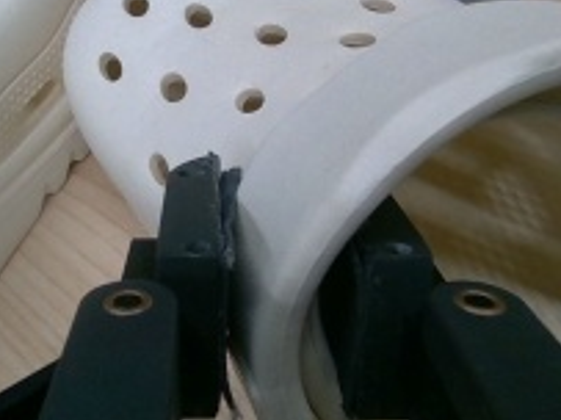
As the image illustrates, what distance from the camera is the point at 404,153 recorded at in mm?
73

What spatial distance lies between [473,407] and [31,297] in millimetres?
181

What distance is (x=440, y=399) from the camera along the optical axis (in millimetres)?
72

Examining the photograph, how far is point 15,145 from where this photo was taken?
0.195 m

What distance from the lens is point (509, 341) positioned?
0.067m

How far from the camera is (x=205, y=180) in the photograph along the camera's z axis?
92mm

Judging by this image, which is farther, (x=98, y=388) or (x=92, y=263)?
(x=92, y=263)

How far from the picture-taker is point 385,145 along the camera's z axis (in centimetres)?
7.3

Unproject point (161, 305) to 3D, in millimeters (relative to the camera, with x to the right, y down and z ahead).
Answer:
(-14, 11, 70)

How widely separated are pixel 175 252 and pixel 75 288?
14.2 centimetres

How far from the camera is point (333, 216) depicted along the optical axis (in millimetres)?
74

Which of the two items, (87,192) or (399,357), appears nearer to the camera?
(399,357)

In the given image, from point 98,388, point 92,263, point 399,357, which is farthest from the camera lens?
point 92,263

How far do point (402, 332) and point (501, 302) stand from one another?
1.2cm

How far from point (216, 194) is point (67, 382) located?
39mm

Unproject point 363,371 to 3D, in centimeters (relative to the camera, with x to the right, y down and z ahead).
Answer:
(1.0, 2.0, 7.8)

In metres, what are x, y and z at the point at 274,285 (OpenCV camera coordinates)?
(-0.001, 0.010, 0.077)

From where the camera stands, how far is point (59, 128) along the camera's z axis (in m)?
0.205

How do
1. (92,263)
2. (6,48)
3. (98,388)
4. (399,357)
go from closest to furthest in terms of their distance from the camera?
(98,388) < (399,357) < (6,48) < (92,263)

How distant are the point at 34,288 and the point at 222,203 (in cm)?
14.4

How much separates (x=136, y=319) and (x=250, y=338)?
0.019 metres

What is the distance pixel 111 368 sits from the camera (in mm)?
60

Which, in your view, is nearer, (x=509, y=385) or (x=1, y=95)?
(x=509, y=385)
